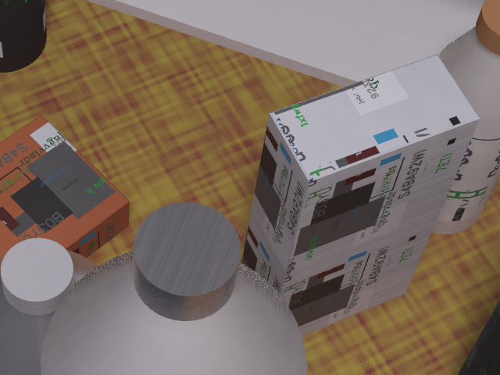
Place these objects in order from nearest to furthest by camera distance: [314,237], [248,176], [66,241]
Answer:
[314,237] → [66,241] → [248,176]

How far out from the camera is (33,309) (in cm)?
55.1

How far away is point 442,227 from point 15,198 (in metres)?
0.235

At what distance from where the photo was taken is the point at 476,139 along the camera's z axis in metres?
0.662

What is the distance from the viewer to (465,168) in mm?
685

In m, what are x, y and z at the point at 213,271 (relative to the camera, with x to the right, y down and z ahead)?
(-0.010, 0.023, 0.367)

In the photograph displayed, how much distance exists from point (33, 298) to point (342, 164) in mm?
140

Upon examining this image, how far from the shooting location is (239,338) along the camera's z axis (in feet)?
1.298

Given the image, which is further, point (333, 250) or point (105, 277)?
point (333, 250)

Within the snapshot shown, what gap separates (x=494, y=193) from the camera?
0.761 metres

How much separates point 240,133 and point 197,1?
0.303ft

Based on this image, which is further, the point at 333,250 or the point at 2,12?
the point at 2,12

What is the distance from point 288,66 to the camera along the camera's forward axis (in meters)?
0.793

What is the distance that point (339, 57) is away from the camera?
0.790 metres

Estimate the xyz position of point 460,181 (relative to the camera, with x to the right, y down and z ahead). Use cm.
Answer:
(11.1, -0.3, 69.6)

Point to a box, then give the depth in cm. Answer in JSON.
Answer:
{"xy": [55, 193], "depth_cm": 70.2}

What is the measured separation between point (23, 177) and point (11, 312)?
0.156m

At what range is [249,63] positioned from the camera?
793 millimetres
